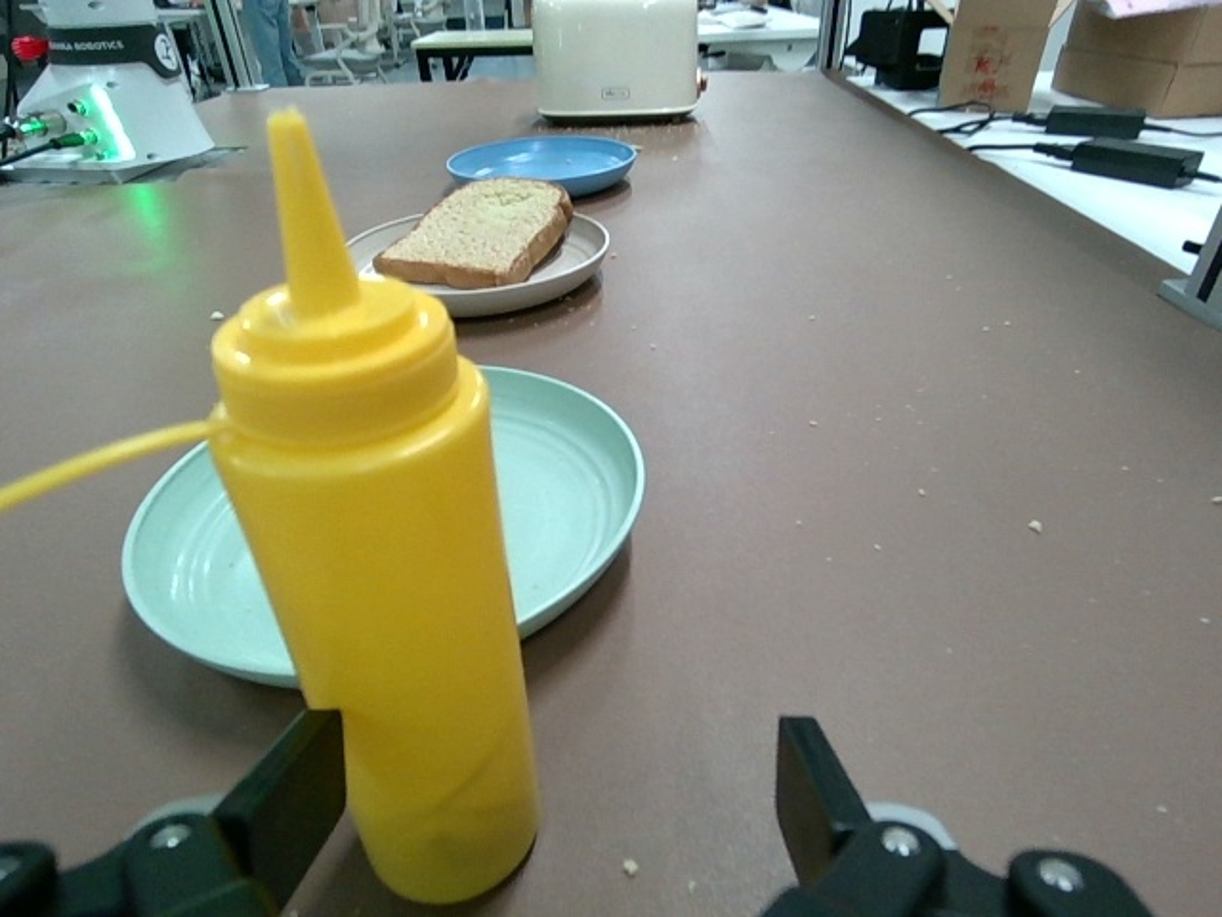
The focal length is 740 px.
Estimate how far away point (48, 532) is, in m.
0.318
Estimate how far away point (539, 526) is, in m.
0.302
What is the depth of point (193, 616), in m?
0.252
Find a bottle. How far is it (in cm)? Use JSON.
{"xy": [350, 440], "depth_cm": 11.1}
